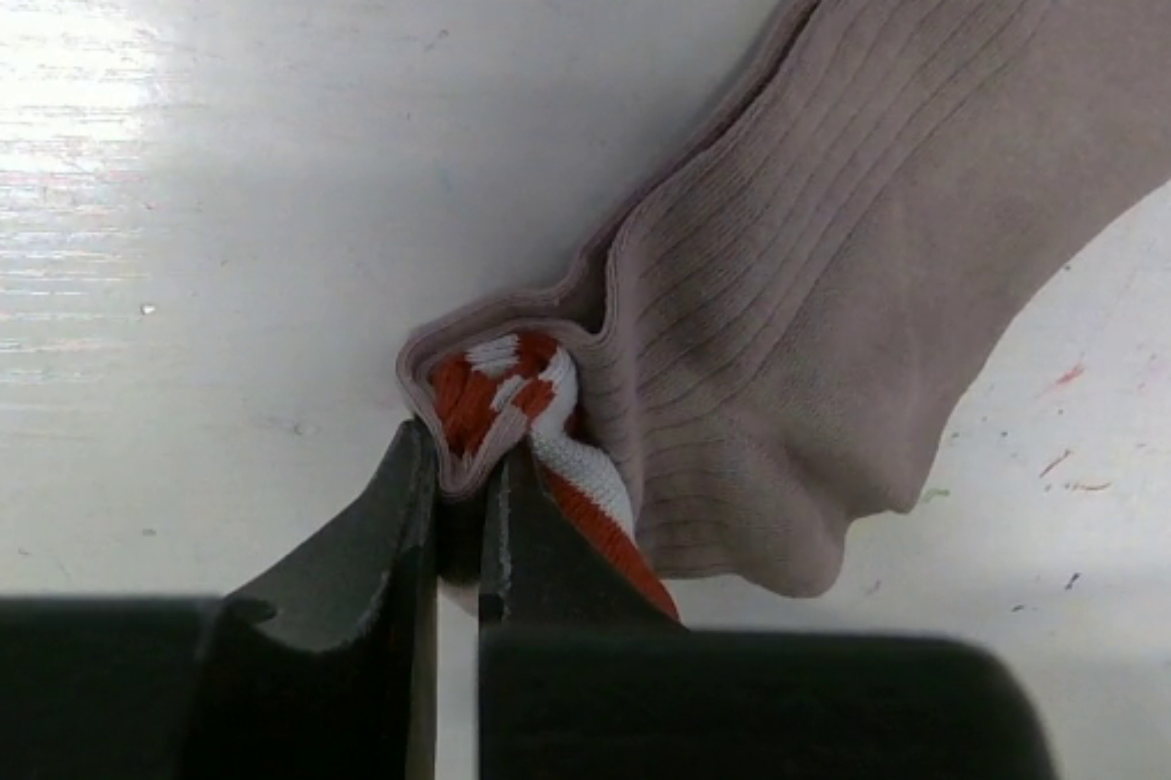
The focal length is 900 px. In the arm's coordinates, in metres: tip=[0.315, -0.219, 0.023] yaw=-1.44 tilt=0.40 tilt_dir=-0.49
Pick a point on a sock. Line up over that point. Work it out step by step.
Sock: at (1013, 47)
Spot straight below the gripper: (458, 391)
Offset right in the image: about 0.091 m
Offset up in the image: about 0.059 m
Image right, in the arm's axes = (cos(yaw), sin(yaw)) = (cos(-1.44), sin(-1.44)) = (0.130, -0.991)
Image up, in the arm's axes = (-sin(yaw), cos(yaw)) = (0.991, 0.130)
Move = offset right * image right + offset up * image up = 0.091 * (0.130, -0.991) + 0.059 * (0.991, 0.130) = (0.070, -0.083) m
Goal = tip + move = (0.315, -0.219) + (0.070, -0.083) = (0.385, -0.302) m
Distance to move = sqrt(0.070^2 + (-0.083)^2) = 0.109 m
Lined up already (within 0.02 m)? 0.109 >= 0.02, so no
